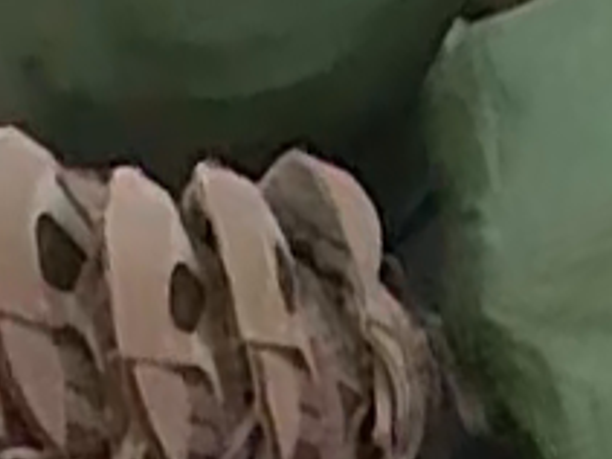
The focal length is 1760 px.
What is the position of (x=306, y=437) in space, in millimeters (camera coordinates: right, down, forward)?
(0, 115, 975)

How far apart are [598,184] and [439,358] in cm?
16.8

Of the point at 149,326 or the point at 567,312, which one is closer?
the point at 149,326

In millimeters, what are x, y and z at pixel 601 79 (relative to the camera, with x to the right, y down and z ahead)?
(174, -88, 1032)

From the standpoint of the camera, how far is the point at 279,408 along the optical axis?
962mm

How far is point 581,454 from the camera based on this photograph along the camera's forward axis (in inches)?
39.48

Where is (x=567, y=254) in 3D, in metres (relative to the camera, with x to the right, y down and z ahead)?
(0.151, 0.014, 1.007)

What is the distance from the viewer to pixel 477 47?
1156 millimetres

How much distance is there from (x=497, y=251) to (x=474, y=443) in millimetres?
170

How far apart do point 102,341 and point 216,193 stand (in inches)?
3.88

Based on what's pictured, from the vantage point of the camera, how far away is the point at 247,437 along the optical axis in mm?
968

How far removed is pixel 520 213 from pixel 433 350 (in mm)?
132

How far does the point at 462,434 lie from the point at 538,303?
15.2 centimetres

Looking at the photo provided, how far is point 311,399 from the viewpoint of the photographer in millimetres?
958

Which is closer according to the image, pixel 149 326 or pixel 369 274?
pixel 149 326

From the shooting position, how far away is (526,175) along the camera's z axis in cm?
101.5

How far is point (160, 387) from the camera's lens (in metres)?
0.94

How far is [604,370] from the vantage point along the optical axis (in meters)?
1.01

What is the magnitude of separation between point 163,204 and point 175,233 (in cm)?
1.6

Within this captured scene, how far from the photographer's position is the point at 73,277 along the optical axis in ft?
3.20
